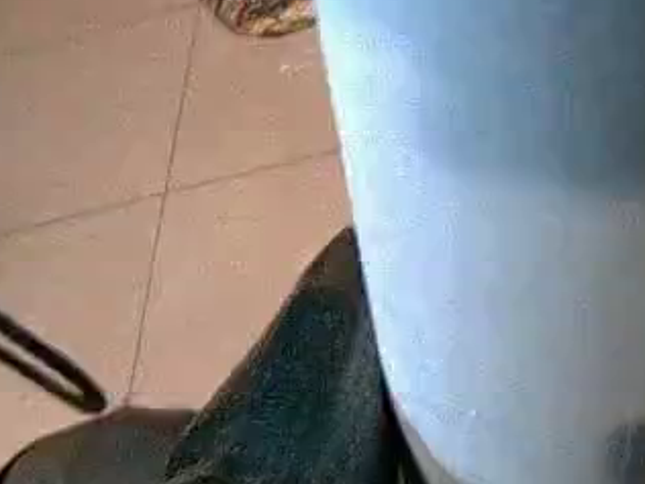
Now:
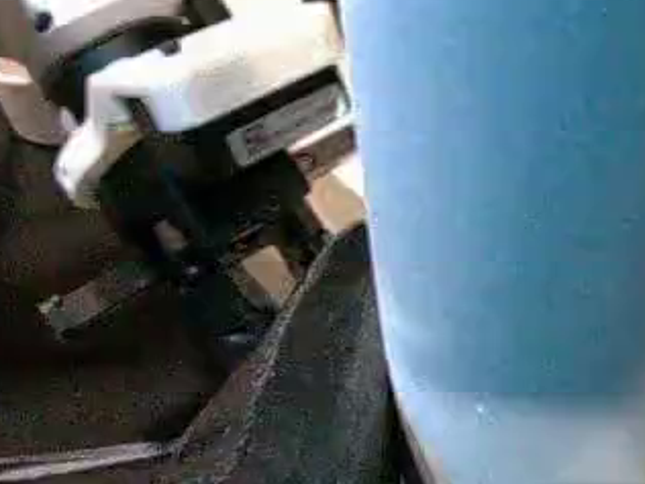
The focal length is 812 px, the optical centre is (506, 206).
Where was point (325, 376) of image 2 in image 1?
on the gripper
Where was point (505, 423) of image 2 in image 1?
moved
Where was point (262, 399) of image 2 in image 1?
on the gripper
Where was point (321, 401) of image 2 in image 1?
on the gripper
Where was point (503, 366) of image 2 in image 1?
moved
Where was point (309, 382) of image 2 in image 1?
on the gripper
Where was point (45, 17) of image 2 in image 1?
out of view
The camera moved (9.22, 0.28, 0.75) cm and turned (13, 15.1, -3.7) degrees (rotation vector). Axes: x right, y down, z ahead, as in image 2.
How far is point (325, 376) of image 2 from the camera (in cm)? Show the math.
In image 1: it moves with the camera, so can't triangulate
Estimated depth ~ 7.1 cm
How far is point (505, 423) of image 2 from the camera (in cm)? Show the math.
In image 1: it moved, so can't triangulate
Estimated depth ~ 6.5 cm
